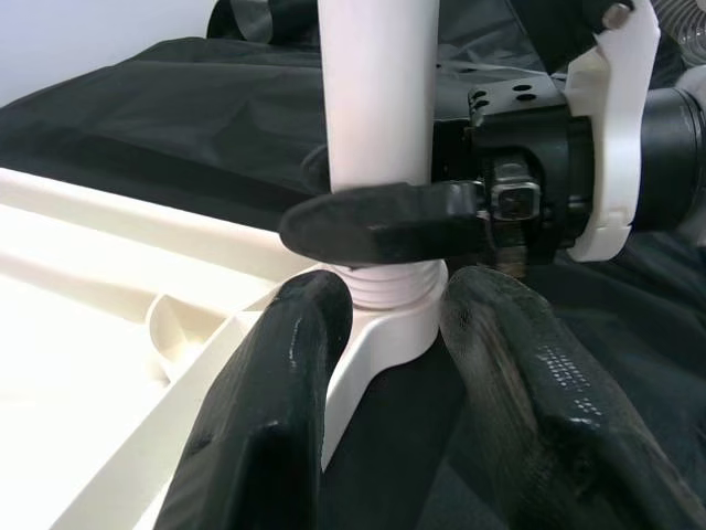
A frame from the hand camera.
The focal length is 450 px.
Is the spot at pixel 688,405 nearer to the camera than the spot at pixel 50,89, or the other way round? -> the spot at pixel 688,405
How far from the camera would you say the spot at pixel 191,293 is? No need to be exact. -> 0.21 m
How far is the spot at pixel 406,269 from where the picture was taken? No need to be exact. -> 0.17 m
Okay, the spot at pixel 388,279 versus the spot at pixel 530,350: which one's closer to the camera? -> the spot at pixel 530,350
